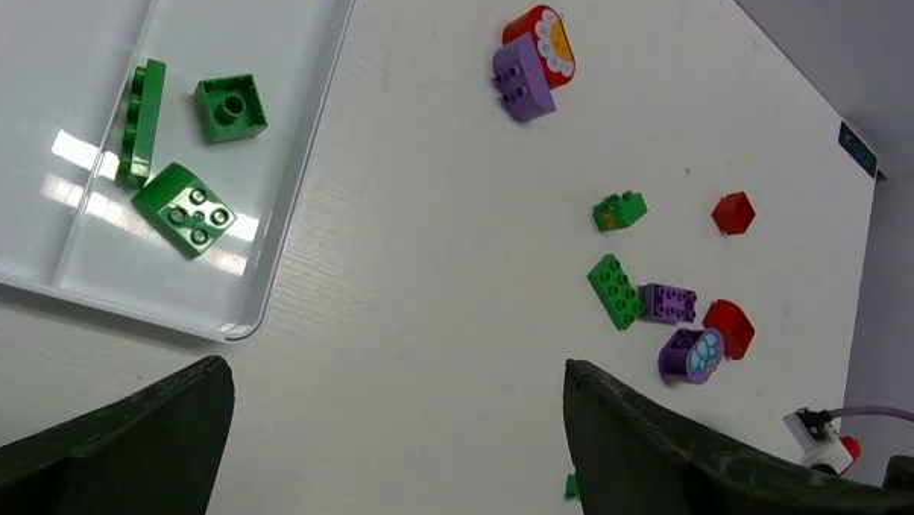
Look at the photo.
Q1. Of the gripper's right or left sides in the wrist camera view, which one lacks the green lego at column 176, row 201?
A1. right

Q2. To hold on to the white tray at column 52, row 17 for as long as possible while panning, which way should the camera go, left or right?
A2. left

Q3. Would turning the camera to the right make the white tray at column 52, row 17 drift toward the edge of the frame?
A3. yes

